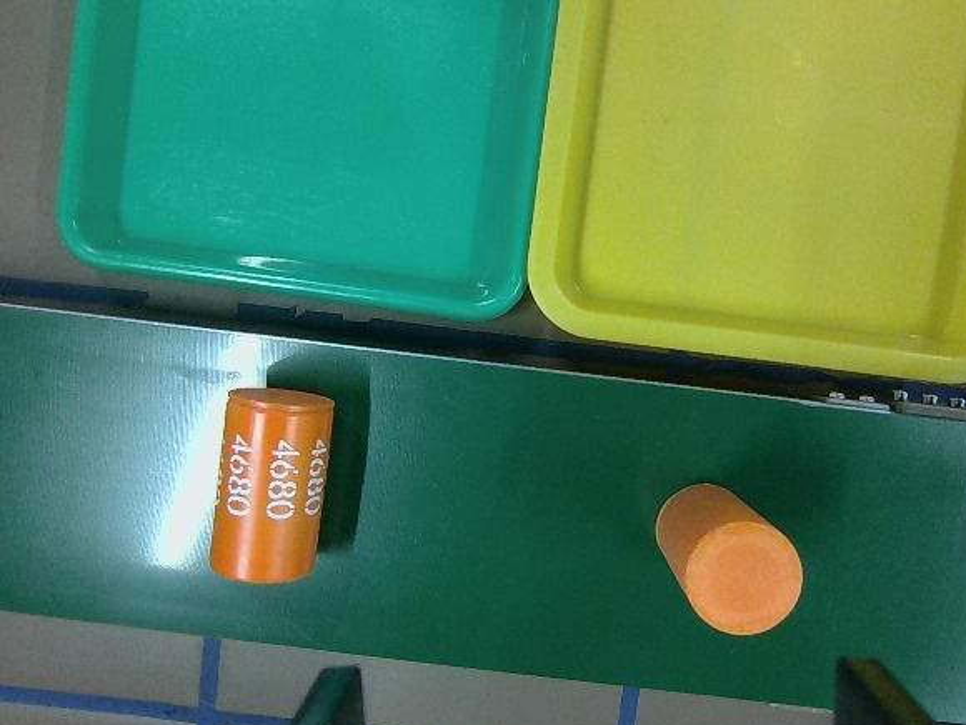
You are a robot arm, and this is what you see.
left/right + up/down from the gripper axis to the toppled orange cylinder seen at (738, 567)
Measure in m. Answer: right by 0.067 and down by 0.021
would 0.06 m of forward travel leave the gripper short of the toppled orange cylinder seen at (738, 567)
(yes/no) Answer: yes
